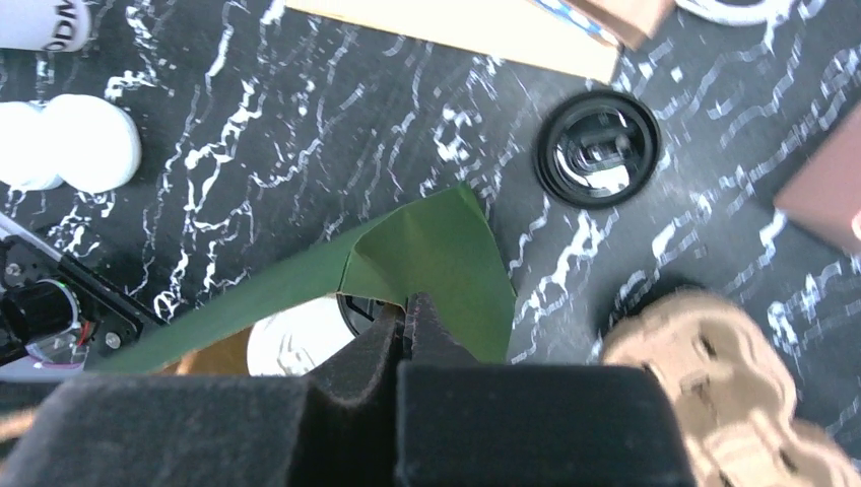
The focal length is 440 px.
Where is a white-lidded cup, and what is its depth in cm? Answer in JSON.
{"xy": [43, 24], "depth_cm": 38.5}
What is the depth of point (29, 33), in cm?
38.1
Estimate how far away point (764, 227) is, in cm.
31.9
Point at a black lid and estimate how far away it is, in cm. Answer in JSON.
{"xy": [599, 141], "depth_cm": 30.7}
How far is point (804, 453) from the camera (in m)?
0.290
